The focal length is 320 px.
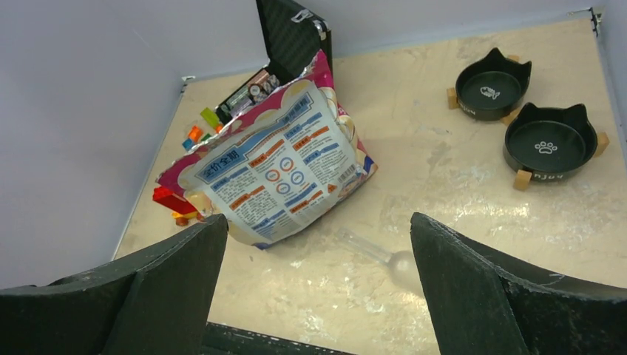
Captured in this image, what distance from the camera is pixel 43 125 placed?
2.500 ft

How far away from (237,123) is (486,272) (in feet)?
1.380

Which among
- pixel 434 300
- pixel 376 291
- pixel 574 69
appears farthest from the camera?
pixel 574 69

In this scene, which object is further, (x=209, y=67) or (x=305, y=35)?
(x=209, y=67)

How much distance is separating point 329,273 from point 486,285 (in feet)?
1.855

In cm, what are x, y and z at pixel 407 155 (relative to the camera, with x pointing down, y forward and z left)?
(-5.5, 67.1, -18.4)

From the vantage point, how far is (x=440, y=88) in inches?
28.08

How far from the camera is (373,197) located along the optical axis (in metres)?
0.659

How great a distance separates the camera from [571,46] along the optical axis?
0.646m

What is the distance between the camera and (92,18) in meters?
0.862

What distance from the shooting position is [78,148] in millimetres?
834

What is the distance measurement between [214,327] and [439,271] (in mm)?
669

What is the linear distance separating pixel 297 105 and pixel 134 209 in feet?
2.286

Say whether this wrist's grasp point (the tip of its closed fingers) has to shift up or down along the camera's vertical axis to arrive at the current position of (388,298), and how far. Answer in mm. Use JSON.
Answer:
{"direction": "down", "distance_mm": 179}

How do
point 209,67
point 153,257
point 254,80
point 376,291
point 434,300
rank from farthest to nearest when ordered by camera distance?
point 209,67 → point 254,80 → point 376,291 → point 434,300 → point 153,257

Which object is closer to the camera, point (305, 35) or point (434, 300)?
point (434, 300)

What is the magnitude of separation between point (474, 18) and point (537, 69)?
7.53 inches

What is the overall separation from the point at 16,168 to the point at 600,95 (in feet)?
3.993

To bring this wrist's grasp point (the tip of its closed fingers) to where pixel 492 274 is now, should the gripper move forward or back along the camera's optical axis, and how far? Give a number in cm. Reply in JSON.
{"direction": "back", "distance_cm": 6.7}

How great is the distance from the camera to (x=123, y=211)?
0.949 metres

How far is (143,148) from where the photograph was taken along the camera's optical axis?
101.0 cm

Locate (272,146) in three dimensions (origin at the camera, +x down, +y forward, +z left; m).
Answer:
(-0.058, 0.519, 0.076)

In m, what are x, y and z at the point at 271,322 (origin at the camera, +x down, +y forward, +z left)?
(0.274, 0.626, 0.094)

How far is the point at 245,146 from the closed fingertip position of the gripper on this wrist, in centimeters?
37.8

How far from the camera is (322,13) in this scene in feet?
2.628

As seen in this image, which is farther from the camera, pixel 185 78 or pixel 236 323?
pixel 185 78

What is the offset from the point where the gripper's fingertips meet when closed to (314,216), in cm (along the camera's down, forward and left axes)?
(4.1, 48.0, 0.8)
